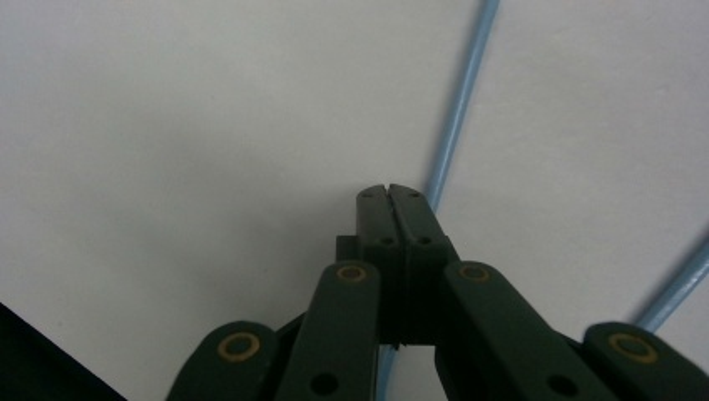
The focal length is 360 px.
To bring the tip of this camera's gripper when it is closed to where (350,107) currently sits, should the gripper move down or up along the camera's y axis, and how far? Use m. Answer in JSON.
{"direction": "up", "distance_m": 0.035}

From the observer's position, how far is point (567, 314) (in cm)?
11.0

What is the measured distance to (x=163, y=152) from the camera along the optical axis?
11.3 centimetres

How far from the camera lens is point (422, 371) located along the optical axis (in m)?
0.112

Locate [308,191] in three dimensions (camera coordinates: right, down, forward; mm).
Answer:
(-14, -3, 112)

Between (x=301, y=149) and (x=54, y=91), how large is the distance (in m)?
0.080

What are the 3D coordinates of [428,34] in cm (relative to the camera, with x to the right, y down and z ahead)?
(2.3, -5.0, 11.0)

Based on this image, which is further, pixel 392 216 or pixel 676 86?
pixel 676 86

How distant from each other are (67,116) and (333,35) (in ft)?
0.284

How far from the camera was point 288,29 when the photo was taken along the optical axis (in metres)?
0.111

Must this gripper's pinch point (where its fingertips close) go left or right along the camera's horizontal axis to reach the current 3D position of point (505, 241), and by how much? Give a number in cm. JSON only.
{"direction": "right", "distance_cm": 3.8}

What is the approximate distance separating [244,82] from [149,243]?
0.059 metres

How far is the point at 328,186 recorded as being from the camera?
0.367 feet

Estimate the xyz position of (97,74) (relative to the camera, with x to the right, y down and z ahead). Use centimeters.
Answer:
(-8.0, -3.9, 11.2)

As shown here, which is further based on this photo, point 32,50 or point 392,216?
point 32,50

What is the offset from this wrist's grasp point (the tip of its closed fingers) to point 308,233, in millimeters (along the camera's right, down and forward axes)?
(-23, 4, 0)

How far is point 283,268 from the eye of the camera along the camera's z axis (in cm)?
11.3

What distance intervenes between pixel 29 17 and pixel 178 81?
0.163 ft

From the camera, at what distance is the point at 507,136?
11.0 cm

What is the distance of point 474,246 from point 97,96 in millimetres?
125

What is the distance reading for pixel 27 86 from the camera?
113 mm

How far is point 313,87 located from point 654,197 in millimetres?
109

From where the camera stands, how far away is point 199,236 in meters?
0.113

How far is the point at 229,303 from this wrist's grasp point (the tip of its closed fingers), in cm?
5.4

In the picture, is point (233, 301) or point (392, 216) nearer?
point (392, 216)
